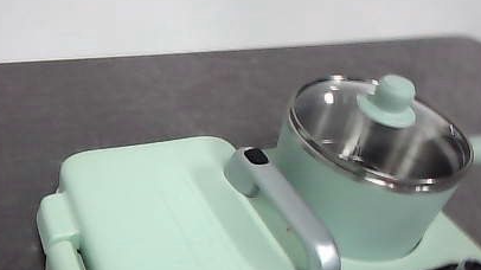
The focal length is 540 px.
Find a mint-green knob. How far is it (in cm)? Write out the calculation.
Pixel: (387, 104)
Edges: (358, 101), (412, 101)
Apparent size = 412 − 358 = 54 px
Real size ≈ 4.4 cm
Distance from the camera = focal length × real size / apparent size = 540 × 4.4 / 54 = 44.0 cm
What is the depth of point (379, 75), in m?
0.878
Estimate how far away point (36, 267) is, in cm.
46.9
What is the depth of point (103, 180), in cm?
44.0
